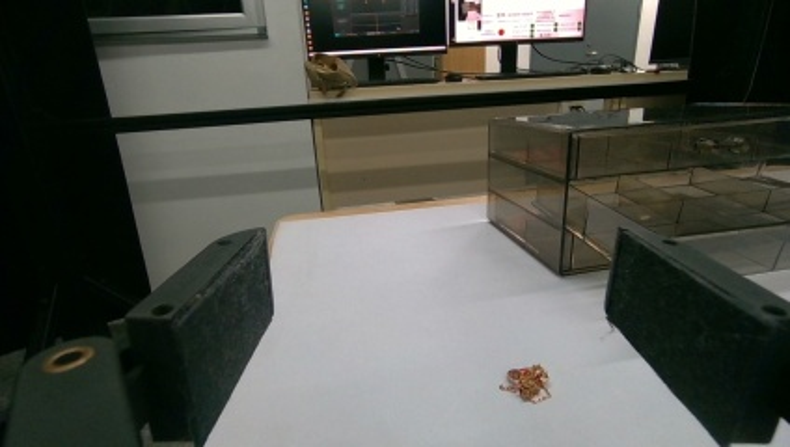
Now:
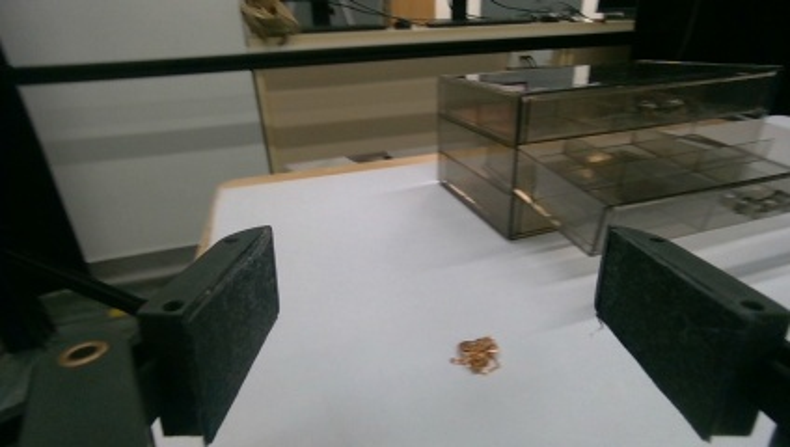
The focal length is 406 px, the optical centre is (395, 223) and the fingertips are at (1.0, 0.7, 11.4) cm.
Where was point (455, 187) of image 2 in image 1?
[505, 226]
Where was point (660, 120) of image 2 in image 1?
[721, 159]
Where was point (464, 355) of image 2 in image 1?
[513, 383]
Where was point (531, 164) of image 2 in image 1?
[583, 200]
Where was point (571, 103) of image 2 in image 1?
[624, 141]
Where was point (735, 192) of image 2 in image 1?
out of view
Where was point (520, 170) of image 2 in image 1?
[571, 205]
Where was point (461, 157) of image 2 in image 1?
[510, 194]
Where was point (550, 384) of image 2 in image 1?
[605, 417]
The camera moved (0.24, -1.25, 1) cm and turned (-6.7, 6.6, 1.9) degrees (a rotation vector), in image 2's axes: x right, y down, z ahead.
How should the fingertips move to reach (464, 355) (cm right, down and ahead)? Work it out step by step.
In image 1: (513, 383)
Lens distortion: small
With the camera's turn undone = (513, 383) rotated by (6.7, -6.6, -1.9) degrees = (464, 324)
Parallax in y = 324 − 355 = -31 px
Pixels from centre = 324 − 223 = 101 px
Depth = (focal length × move down − pixels from centre × move ahead) / parallax = (406 × (-1.25) − 101 × 1) / (-31) = (-507.5 − 101) / (-31) = -608.5 / (-31) = 19.6 cm
Right of the camera = (x − centre x) × depth / focal length = (464 − 395) × 19.6 / 406 = 3.3 cm
Down from the camera = (y − centre y) × depth / focal length = (355 − 223) × 19.6 / 406 = 6.4 cm
Offset = (right, down, depth) − fingertips = (3.3, 6.4, 19.6) − (1.0, 0.7, 11.4) = (2.3, 5.7, 8.2) cm
Between the fingers? no
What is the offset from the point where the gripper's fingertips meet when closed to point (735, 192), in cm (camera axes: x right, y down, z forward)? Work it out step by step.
In image 1: out of view, so can't triangulate
Depth by eye ≈ 22.6 cm
Right of the camera ≈ 19.1 cm
Down from the camera ≈ -1.8 cm
Offset = (right, down, depth) − fingertips = (19.1, -1.8, 22.6) − (1.0, 0.7, 11.4) = (18.1, -2.5, 11.2) cm
Between the fingers? no
